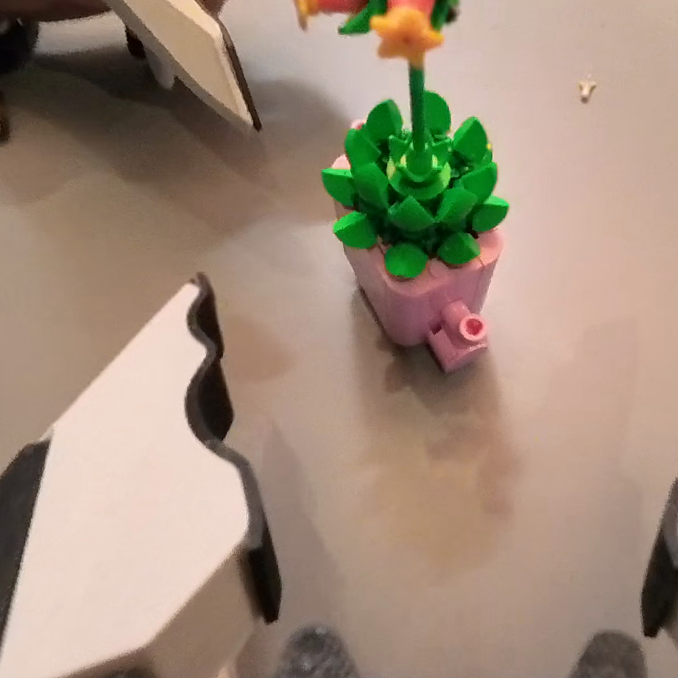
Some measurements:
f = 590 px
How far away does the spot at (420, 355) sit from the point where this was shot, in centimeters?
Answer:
Measured from the camera, the spot at (420, 355) is 19.6 cm away.
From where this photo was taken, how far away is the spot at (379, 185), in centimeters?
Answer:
From where the picture was taken, the spot at (379, 185) is about 14.1 cm away.
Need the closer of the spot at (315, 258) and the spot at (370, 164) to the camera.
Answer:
In the depth comparison of the spot at (315, 258) and the spot at (370, 164), the closer one is the spot at (370, 164).
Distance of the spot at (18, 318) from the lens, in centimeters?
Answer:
The distance between the lens and the spot at (18, 318) is 23.7 cm.
